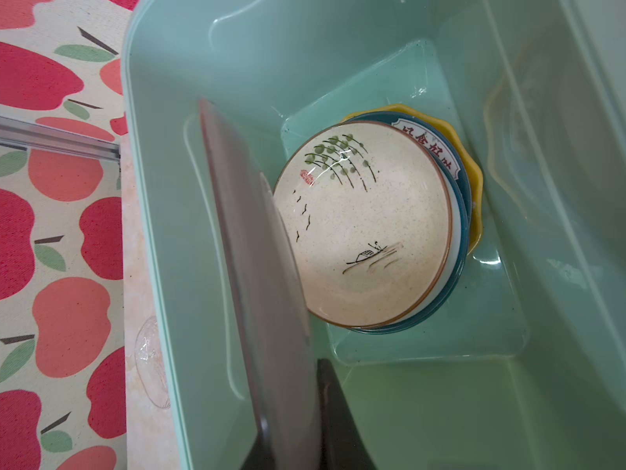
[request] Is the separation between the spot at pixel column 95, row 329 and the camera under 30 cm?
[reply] no
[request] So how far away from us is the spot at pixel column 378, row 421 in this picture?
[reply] 21.6 cm
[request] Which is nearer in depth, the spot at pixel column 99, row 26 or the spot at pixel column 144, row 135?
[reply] the spot at pixel column 144, row 135
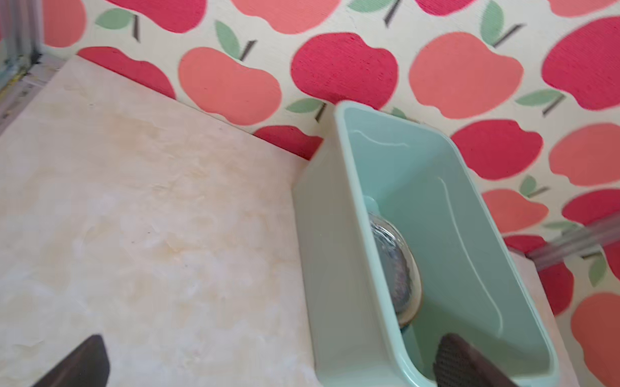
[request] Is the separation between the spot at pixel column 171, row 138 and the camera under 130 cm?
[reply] yes
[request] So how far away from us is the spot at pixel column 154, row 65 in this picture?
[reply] 54.2 cm
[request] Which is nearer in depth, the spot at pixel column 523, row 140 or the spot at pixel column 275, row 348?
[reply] the spot at pixel column 275, row 348
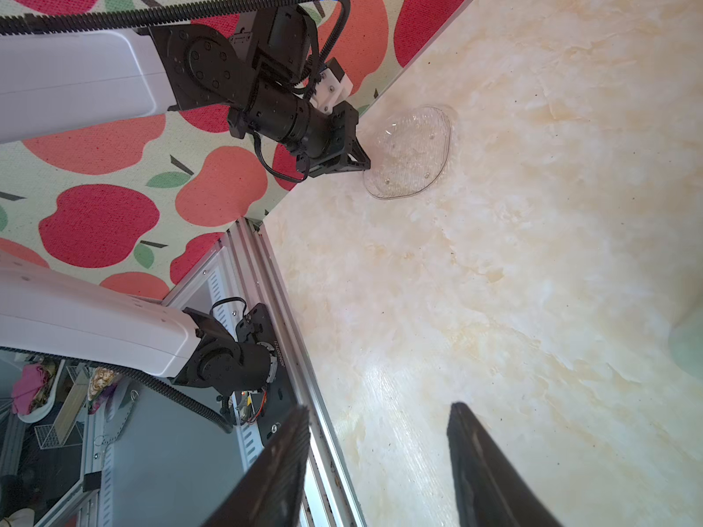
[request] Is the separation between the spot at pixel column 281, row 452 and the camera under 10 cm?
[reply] yes
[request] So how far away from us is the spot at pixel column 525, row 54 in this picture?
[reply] 38.3 cm
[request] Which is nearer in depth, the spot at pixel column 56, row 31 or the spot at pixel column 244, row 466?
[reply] the spot at pixel column 56, row 31
